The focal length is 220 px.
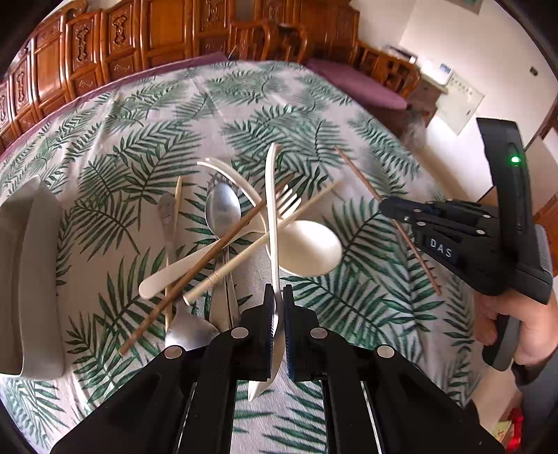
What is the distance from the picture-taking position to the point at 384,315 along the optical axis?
6.36 inches

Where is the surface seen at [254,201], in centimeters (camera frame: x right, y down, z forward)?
(-2.1, -3.1, 18.3)

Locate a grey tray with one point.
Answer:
(31,272)

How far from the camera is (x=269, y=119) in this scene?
0.28 m

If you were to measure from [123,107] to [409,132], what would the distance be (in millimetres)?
1619

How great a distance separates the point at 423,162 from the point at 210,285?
1.76 meters

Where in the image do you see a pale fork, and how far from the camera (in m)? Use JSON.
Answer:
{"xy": [289, 201], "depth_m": 0.193}

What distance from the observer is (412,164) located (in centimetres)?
29.2

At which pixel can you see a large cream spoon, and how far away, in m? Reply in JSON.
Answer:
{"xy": [307, 248], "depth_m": 0.169}

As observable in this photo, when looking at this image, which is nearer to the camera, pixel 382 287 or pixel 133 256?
pixel 133 256

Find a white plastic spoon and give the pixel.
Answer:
[271, 210]

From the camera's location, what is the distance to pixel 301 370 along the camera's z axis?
65 mm

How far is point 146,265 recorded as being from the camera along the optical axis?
0.493ft

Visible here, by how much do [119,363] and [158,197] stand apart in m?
0.15

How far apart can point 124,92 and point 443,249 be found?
59.0cm

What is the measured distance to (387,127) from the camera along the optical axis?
89.6cm

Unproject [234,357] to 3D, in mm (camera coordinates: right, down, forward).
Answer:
(-16, 43, 68)

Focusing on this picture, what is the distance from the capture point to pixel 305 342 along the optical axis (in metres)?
0.08

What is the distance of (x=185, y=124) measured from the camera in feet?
0.81

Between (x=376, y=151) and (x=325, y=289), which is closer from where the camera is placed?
(x=325, y=289)

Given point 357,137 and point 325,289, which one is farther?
point 357,137

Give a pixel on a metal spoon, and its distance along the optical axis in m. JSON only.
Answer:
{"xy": [223, 210], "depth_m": 0.167}

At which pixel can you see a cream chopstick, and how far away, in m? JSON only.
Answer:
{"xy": [244, 257], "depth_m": 0.158}
